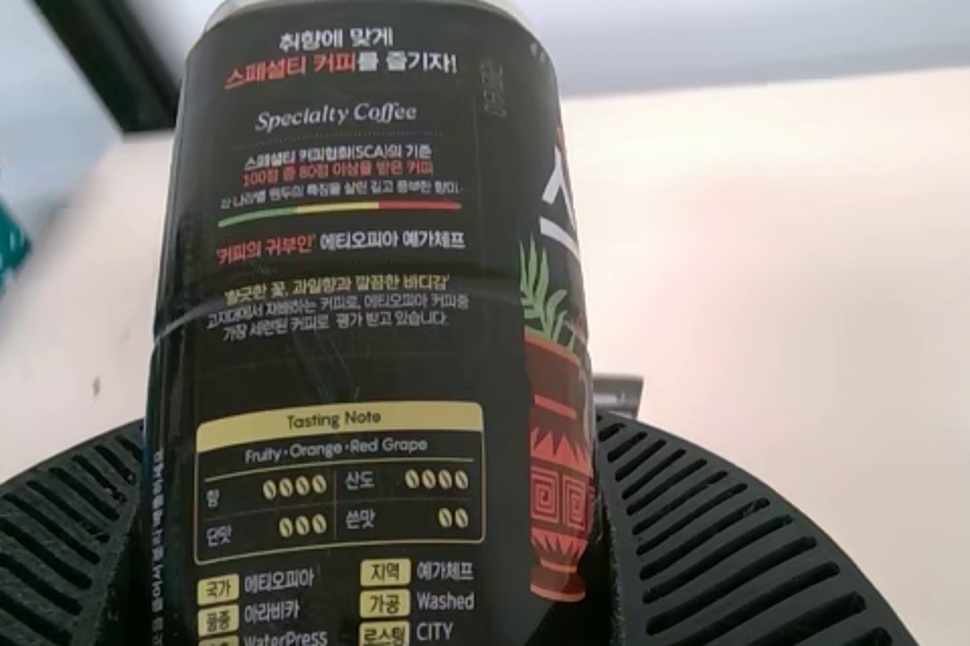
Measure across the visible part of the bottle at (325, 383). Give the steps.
Actual span ≈ 5.4 cm
Opposite edges: (151, 387), (590, 377)
Span in the image = √((590 - 151)² + (387 - 377)²) = 439 px
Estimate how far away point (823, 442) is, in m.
0.293
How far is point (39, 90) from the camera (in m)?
0.631
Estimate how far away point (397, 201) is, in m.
0.094
